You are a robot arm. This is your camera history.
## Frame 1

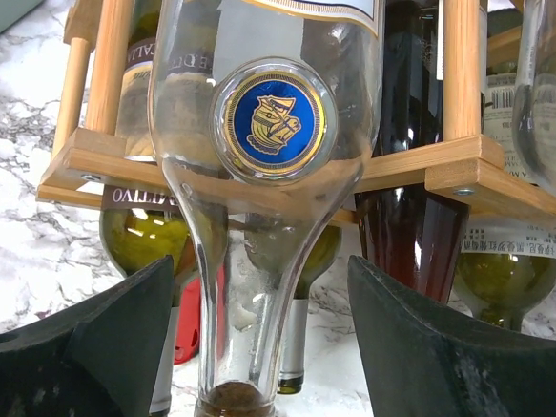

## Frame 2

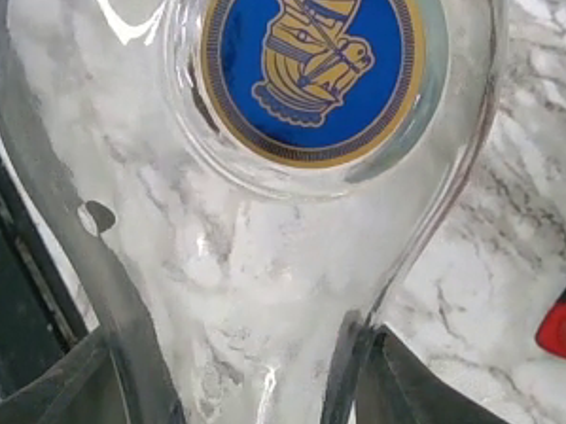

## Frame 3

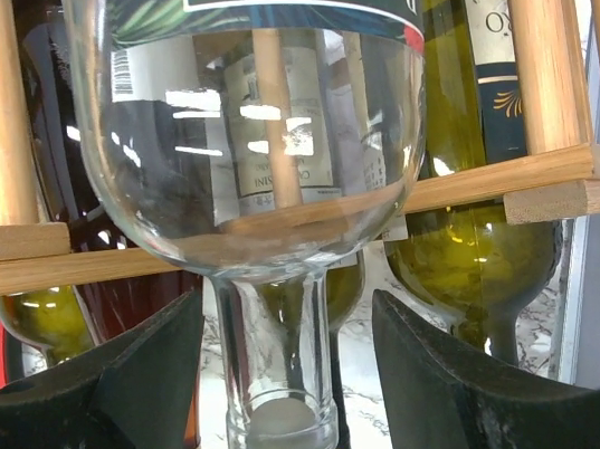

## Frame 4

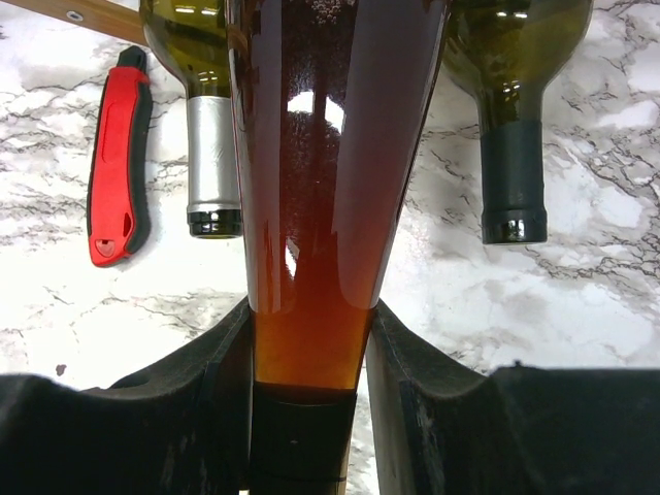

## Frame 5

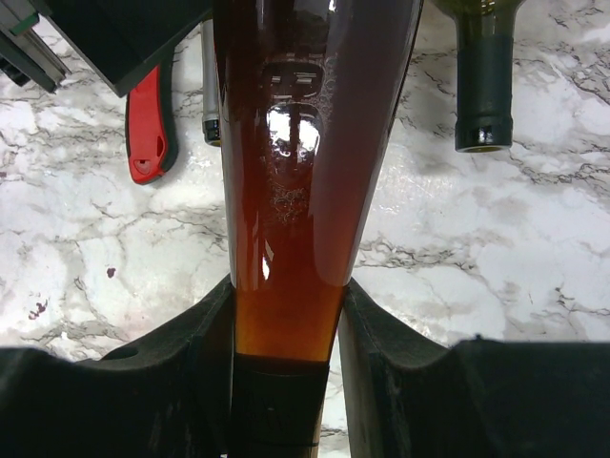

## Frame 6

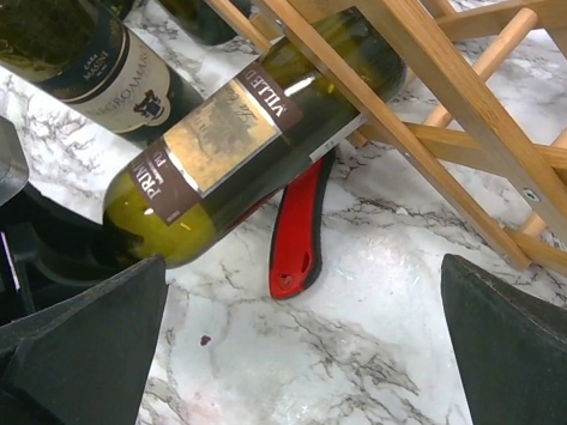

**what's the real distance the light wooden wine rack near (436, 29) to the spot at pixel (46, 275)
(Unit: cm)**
20.8 centimetres.

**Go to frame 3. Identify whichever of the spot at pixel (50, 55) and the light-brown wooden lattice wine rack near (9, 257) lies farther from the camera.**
The spot at pixel (50, 55).

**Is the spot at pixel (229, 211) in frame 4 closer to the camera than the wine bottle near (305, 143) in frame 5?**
Nope.

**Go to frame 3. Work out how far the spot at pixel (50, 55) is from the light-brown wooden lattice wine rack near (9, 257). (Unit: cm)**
9.7 centimetres.

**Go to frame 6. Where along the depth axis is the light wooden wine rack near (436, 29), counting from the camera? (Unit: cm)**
14.3 centimetres.

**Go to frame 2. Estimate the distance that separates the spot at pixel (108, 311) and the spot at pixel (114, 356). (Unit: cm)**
1.2 centimetres.

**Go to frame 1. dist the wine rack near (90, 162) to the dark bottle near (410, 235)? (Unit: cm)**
16.1 centimetres.

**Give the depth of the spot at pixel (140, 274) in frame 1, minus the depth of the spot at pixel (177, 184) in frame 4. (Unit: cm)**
-17.0 centimetres.

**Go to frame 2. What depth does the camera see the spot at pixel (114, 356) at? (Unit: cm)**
11.8 centimetres.

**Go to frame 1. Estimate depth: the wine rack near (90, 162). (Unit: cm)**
14.8 centimetres.

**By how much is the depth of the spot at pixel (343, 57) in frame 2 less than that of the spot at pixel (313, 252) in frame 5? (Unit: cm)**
2.3 centimetres.

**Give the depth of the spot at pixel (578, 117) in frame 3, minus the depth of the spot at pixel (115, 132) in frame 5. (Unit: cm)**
-20.6 centimetres.

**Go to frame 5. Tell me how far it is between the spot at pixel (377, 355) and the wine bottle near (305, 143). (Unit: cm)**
6.1 centimetres.

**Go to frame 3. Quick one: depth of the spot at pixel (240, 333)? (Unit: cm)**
12.1 centimetres.

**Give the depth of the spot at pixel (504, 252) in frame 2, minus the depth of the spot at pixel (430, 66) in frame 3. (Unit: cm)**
19.4 centimetres.

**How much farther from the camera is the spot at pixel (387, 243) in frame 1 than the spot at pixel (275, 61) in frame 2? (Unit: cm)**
11.8 centimetres.

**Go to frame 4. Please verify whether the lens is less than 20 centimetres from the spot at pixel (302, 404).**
Yep.

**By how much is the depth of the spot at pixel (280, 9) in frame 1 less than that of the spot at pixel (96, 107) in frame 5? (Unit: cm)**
21.4 centimetres.

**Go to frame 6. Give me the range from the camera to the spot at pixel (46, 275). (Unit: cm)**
23.7 centimetres.

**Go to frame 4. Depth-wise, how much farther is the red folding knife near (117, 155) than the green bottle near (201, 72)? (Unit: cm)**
7.9 centimetres.

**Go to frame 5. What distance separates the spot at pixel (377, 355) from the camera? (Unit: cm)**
6.8 centimetres.

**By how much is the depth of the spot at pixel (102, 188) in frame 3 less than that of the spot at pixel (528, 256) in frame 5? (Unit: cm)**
18.3 centimetres.

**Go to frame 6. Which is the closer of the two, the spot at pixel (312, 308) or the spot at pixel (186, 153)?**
The spot at pixel (186, 153).

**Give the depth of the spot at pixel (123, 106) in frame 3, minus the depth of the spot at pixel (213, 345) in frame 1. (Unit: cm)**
-4.2 centimetres.

